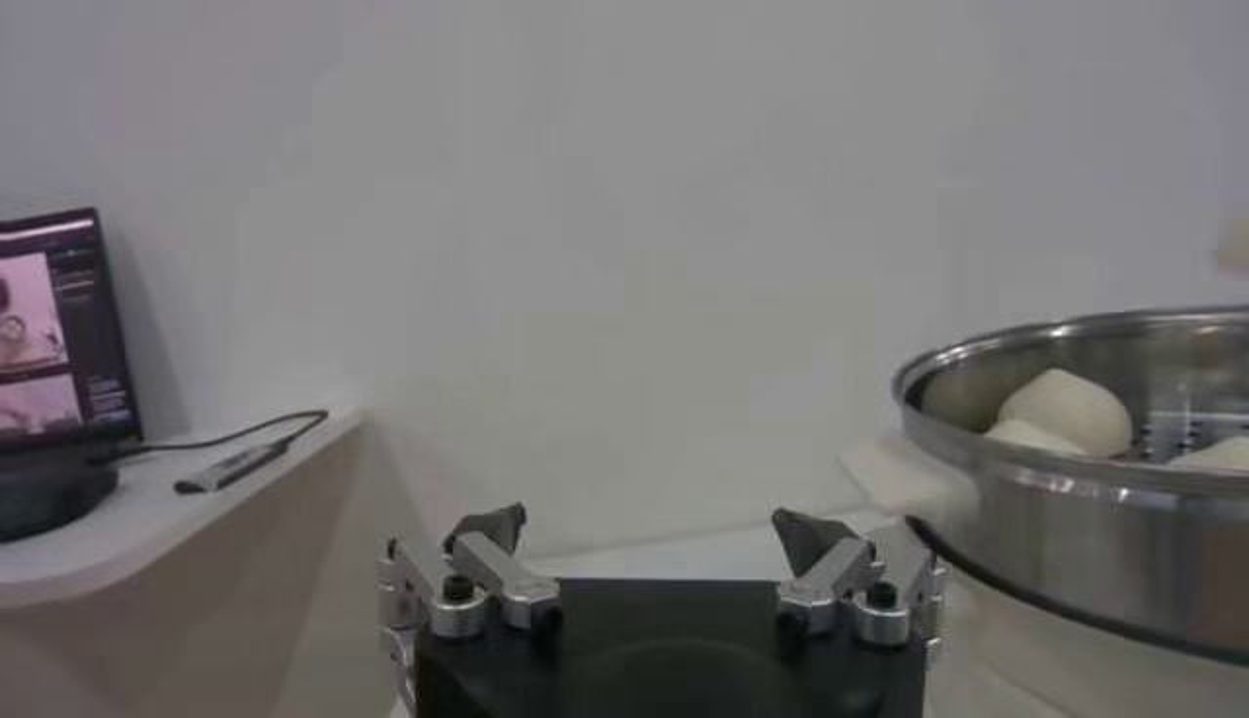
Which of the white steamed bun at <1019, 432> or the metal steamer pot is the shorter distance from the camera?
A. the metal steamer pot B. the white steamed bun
A.
